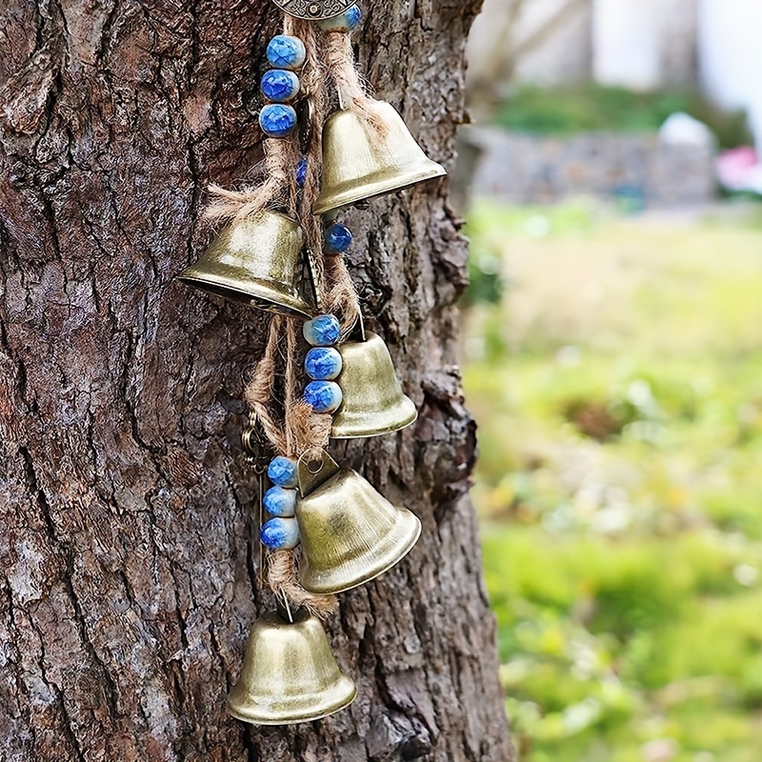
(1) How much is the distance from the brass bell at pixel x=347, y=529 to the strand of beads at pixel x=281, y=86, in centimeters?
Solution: 13.9
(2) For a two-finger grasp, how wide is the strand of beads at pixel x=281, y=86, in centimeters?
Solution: 1.2
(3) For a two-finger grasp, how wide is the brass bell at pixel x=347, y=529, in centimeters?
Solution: 3.5
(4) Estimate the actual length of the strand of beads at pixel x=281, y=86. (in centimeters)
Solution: 3.1
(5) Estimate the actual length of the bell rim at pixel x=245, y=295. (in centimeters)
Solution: 4.2
